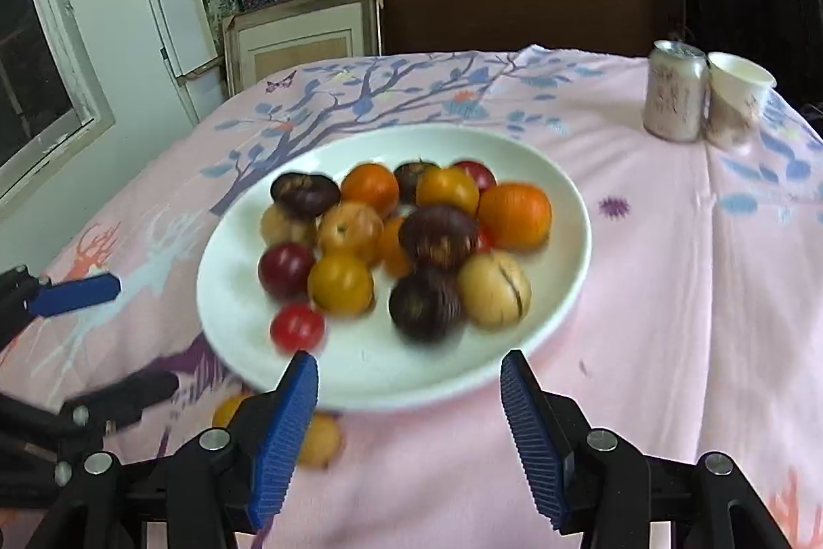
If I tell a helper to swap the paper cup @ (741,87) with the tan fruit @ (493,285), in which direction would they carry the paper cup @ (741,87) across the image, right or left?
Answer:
Left
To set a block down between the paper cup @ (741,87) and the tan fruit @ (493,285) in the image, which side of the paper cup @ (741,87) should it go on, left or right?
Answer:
Left
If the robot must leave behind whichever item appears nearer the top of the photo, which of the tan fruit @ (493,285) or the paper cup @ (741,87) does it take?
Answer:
The tan fruit
